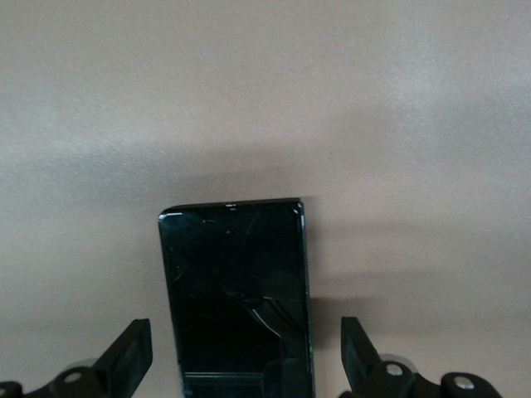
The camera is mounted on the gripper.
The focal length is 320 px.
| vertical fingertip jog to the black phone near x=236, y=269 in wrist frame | up 3 centimetres |
